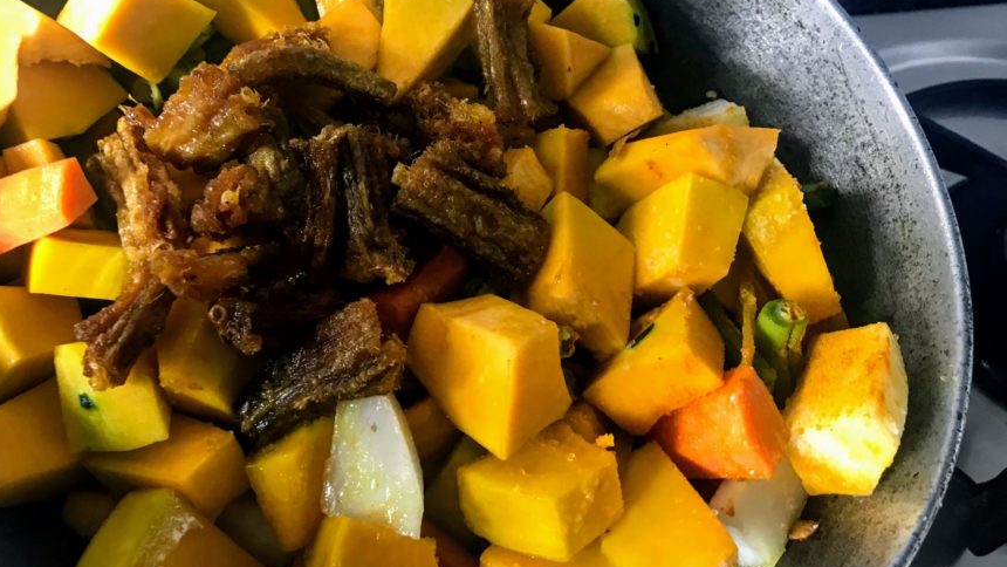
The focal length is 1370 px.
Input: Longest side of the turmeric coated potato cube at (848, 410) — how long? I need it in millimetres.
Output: 43 millimetres.
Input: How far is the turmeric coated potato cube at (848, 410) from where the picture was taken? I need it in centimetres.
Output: 33.8 centimetres.
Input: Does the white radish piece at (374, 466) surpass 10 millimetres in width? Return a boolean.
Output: True
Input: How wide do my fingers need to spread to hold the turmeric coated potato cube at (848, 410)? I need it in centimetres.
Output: 2.9 centimetres.
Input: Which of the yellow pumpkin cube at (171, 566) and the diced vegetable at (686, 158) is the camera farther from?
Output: The diced vegetable.
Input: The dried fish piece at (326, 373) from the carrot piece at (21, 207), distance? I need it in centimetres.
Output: 8.6 centimetres.
